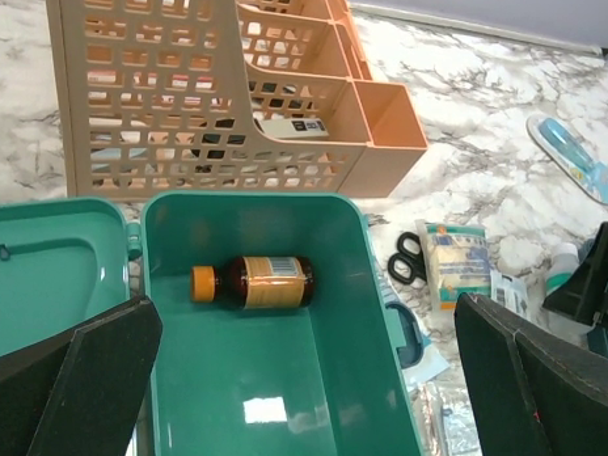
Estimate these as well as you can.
Query: Quick check: width of the glossy amber bottle at (x=252, y=281)? I need it in meters.
Result: 0.040
Query: Could you figure out which of the white bottle at (x=564, y=254) and the orange cap at (x=202, y=273) is farther away?
Result: white bottle
Query: Measure longest side of the glossy amber bottle at (x=252, y=281). I need it in meters.
Result: 0.099
